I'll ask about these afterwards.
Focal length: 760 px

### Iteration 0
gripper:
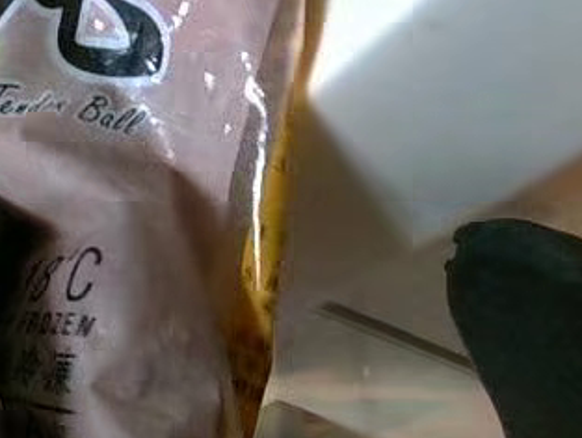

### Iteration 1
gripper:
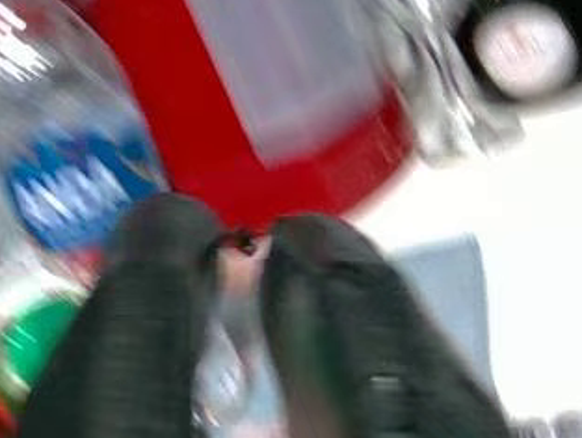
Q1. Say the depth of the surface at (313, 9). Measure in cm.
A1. 48.4 centimeters from the camera.

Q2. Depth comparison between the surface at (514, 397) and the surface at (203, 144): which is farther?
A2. I'd go with the surface at (203, 144).

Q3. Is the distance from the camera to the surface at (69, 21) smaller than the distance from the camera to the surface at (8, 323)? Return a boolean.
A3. False

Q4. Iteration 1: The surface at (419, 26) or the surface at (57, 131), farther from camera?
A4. The surface at (419, 26) is farther.

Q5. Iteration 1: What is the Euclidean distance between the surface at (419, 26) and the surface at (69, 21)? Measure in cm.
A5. Looks like 26.7 centimeters.

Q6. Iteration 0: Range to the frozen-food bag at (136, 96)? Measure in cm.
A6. It's roughly 9.2 centimeters from the lens.

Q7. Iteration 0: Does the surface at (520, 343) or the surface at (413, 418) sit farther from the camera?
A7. The surface at (413, 418), it's more distant.

